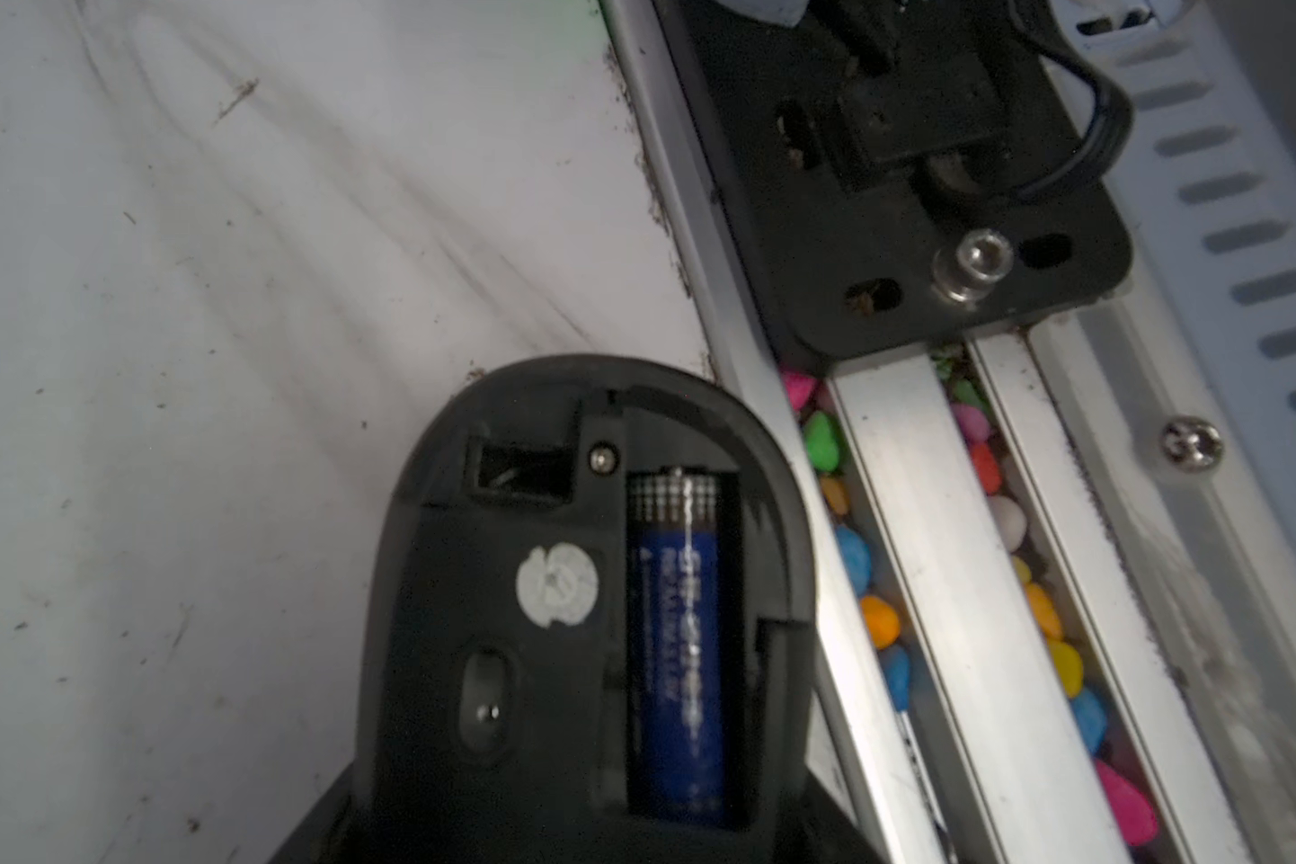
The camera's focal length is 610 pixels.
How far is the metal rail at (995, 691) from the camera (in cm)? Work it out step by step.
True size: about 2.6 cm
Edges: (918, 723), (1053, 668)
Apparent size = sqrt((1053 - 918)^2 + (723 - 668)^2) = 146 px
Depth = focal length * true size / apparent size = 610 * 2.6 / 146 = 10.9 cm
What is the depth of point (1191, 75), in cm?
13.4
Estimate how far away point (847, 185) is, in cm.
11.6
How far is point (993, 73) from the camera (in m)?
0.122
